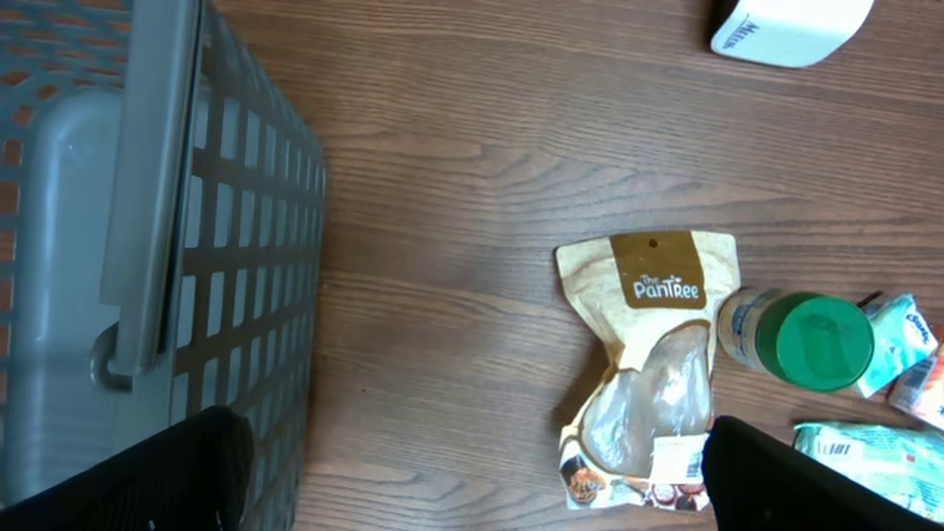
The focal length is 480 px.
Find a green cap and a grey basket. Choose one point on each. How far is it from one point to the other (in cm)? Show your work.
Green cap: at (814, 329), depth ≈ 32.0 cm
Grey basket: at (162, 170), depth ≈ 13.6 cm
Difference across the image ≈ 32.6 cm
Depth difference = 32.0 - 13.6 = 18.4 cm
Distance = sqrt(difference across the image^2 + depth difference^2) = sqrt(32.6^2 + 18.4^2) = 37.4 cm
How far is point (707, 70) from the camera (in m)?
0.397
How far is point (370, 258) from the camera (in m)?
0.408
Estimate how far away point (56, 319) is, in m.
0.382
